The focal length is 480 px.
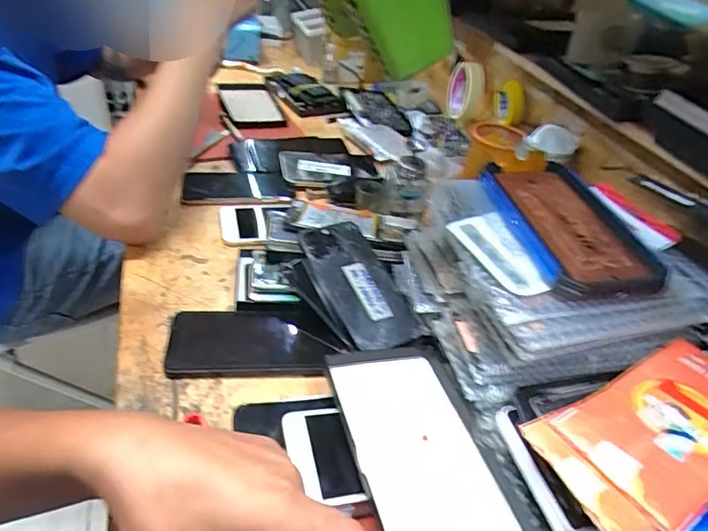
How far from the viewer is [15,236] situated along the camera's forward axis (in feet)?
2.018

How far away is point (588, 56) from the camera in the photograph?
519mm

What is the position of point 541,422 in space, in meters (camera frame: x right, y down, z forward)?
(0.130, 0.109, 0.332)

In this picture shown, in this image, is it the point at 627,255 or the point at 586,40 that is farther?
the point at 586,40

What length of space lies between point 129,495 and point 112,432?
0.119ft

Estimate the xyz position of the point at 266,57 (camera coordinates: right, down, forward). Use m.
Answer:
(-0.194, -0.462, 1.061)

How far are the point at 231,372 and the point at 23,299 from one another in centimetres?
42.0

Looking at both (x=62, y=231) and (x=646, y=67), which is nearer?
(x=646, y=67)

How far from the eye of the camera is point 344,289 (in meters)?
0.486

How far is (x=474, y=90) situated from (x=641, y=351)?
0.531 metres

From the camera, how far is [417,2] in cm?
37.1

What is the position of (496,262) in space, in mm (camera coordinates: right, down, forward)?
(114, -3, 383)

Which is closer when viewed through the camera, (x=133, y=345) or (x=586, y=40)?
(x=133, y=345)

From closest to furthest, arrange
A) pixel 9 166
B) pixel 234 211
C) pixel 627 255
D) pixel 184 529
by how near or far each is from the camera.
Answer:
1. pixel 184 529
2. pixel 627 255
3. pixel 9 166
4. pixel 234 211

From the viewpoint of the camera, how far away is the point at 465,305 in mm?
439

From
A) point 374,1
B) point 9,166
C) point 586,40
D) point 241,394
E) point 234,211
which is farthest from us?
point 234,211

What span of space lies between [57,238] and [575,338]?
65.7cm

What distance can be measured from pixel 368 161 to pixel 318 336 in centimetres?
35.8

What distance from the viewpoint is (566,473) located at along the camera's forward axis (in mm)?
307

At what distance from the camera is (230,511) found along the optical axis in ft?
0.763

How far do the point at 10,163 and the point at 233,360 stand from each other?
0.295 meters

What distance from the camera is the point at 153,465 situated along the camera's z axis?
23.5 cm

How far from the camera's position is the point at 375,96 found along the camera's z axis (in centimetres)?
94.2
